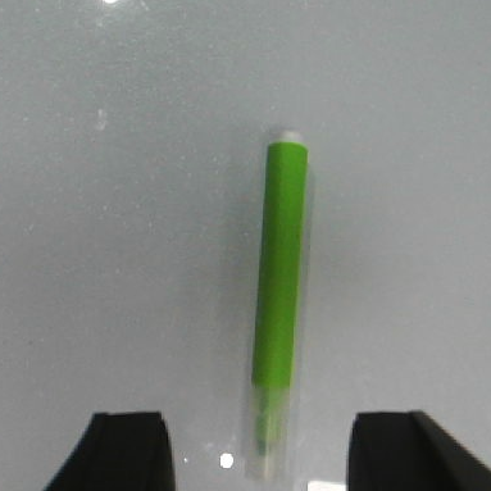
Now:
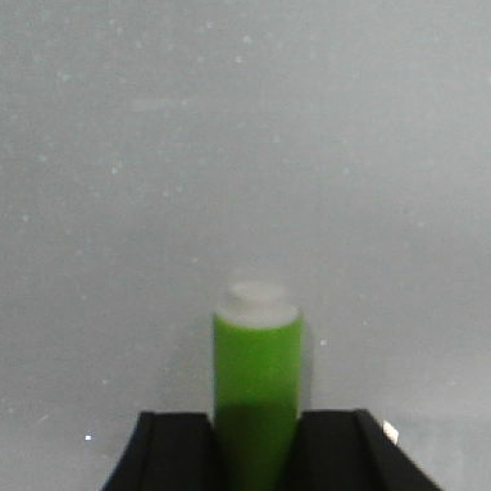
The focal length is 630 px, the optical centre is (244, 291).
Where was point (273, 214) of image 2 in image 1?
[292, 120]
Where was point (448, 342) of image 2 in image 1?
[373, 177]
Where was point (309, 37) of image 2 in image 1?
[305, 50]
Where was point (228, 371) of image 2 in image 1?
[274, 165]
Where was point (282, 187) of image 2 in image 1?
[296, 109]
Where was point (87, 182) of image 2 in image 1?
[214, 108]
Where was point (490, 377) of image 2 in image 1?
[394, 193]
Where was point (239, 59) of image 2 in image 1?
[277, 59]
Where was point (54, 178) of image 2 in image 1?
[200, 107]
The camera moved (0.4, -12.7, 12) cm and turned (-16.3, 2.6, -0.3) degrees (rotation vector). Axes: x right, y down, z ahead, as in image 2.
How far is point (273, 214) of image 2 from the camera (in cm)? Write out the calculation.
In image 1: (292, 120)
Lens distortion: small
Without the rotation = (292, 120) rotated by (16.3, -2.6, 0.3) degrees = (269, -94)
Parallax in y = -94 − 214 = -308 px
Pixels from centre = -94 − 291 = -385 px
Depth = (focal length × move down − pixels from centre × move ahead) ÷ parallax = (630 × (-12.7) − (-385) × 12) ÷ (-308) = (-8001 − (-4620)) ÷ (-308) = -3381 ÷ (-308) = 11.0 cm
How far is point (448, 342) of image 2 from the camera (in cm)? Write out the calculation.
In image 1: (373, 177)
Lens distortion: small
Without the rotation = (373, 177) rotated by (16.3, -2.6, 0.3) degrees = (356, -21)
Parallax in y = -21 − 342 = -363 px
Pixels from centre = -21 − 291 = -312 px
Depth = (focal length × move down − pixels from centre × move ahead) ÷ parallax = (630 × (-12.7) − (-312) × 12) ÷ (-363) = (-8001 − (-3744)) ÷ (-363) = -4257 ÷ (-363) = 11.7 cm
